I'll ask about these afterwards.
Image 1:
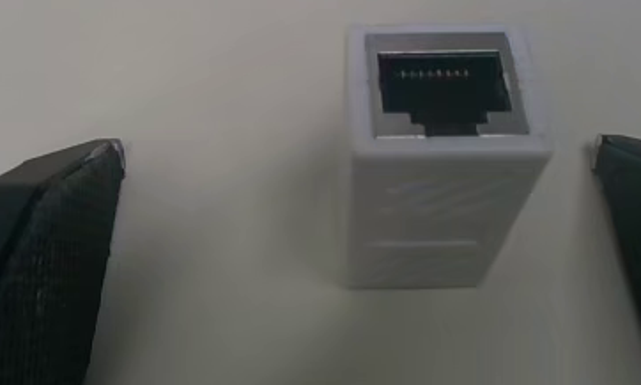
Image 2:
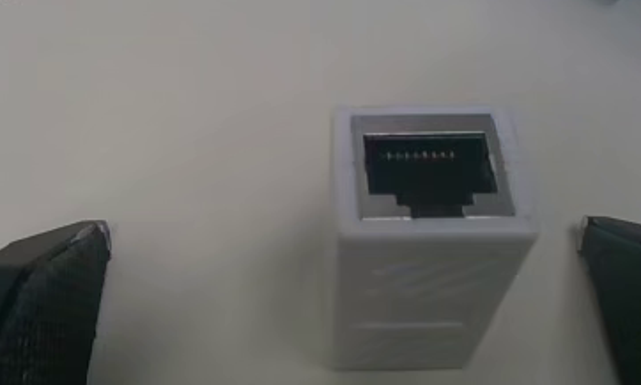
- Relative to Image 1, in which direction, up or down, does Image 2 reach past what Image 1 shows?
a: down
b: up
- b
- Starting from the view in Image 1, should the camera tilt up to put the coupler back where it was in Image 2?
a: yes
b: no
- a
